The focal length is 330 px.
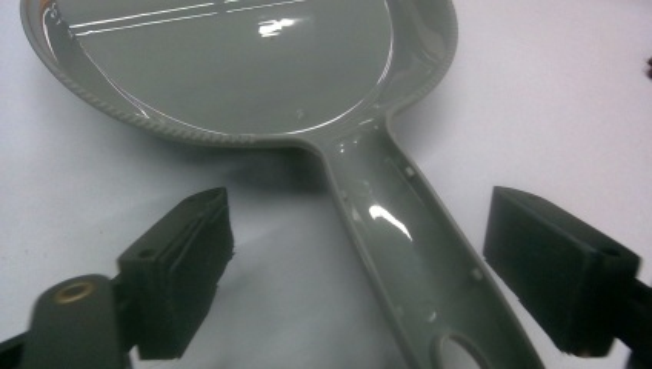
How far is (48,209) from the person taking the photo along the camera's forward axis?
11.9 cm

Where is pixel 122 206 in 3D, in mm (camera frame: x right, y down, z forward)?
(-76, 8, 123)

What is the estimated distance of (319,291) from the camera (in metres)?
0.12

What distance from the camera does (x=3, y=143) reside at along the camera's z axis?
129 millimetres

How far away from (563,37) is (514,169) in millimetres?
115

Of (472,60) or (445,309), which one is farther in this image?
(472,60)

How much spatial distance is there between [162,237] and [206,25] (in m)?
0.14

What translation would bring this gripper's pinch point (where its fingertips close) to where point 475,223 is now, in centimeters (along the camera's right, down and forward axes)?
(5.2, 0.9, 2.3)

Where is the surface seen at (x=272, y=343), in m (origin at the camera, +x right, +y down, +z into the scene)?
(-0.017, 0.051, 0.107)

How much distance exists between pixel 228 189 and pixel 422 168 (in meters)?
0.08

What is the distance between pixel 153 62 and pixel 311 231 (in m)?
0.11

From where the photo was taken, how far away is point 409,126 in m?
0.16

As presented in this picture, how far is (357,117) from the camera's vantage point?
0.15 metres

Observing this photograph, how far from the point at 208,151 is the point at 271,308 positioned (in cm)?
6.8

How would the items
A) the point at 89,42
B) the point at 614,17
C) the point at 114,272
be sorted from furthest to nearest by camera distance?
the point at 614,17 > the point at 89,42 > the point at 114,272

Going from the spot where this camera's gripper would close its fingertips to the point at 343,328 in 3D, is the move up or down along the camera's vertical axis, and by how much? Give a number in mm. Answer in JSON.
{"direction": "down", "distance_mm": 41}

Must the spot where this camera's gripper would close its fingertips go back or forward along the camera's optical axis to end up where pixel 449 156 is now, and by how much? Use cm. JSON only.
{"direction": "forward", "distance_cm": 3.8}

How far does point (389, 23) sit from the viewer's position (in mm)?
189

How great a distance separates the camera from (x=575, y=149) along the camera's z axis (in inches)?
6.39

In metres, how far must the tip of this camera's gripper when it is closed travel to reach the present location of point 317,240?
0.02

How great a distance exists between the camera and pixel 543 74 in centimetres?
18.6

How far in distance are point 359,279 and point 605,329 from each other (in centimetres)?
6.9

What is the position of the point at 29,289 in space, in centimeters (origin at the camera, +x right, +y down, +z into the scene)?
(-9.5, 3.4, 10.6)

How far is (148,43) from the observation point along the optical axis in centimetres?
16.0

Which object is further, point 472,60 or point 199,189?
point 472,60

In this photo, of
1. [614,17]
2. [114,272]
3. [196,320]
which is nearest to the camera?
[196,320]
